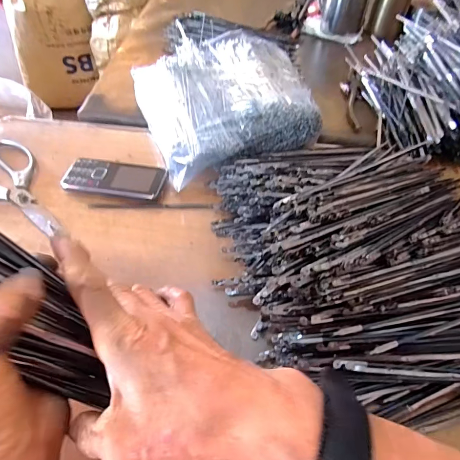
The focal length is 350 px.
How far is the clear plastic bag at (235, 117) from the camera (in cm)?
48.6
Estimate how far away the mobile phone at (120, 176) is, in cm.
43.2
